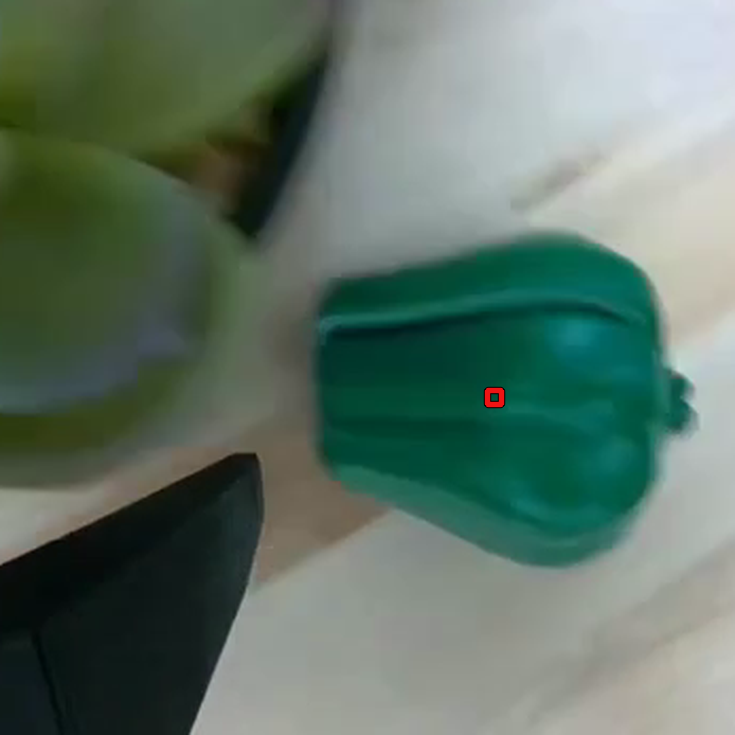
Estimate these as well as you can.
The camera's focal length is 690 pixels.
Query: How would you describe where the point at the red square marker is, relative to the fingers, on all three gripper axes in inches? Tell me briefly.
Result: Shift 0.2 inches to the left, 0.7 inches up and 0.4 inches back.
